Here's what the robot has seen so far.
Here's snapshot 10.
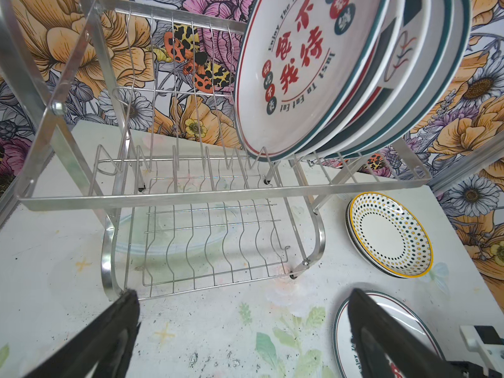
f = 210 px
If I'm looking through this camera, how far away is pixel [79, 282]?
14.1 inches

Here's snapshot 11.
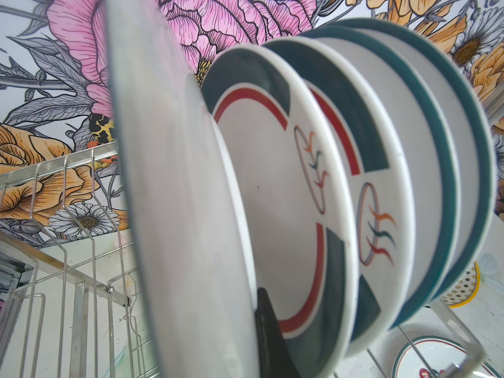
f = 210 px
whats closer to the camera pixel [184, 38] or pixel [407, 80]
pixel [407, 80]

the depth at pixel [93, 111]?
11.6 inches

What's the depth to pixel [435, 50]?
3.7 inches

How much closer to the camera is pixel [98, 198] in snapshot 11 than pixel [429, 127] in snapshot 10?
6.9 inches

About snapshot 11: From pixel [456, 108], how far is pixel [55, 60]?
14.6 inches

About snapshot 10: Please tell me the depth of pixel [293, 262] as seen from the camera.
18.8 inches

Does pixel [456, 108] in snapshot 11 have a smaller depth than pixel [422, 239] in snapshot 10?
yes

